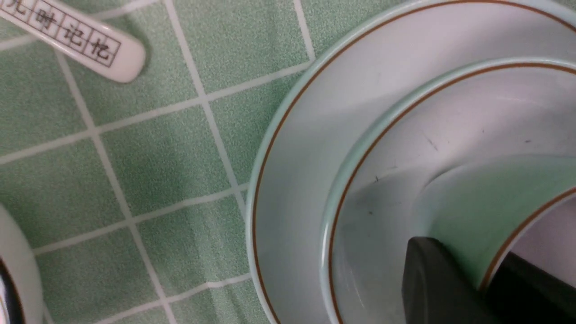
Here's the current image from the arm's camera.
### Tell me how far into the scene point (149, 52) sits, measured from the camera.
Point (149, 52) sits about 6in away.

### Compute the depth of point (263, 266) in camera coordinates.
Roughly 7in from the viewpoint.

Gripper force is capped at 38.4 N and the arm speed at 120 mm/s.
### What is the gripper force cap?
38.4 N

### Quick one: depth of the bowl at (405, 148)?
The bowl at (405, 148) sits about 7in away.

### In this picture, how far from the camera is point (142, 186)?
Its depth is about 6in.

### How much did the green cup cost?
Can't tell from the photo.

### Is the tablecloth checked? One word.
Yes

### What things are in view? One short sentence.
A green cup, stacked pale dishes with brown rims, a white item with dark characters, part of a white round object, a dark gripper and a green checked cloth.

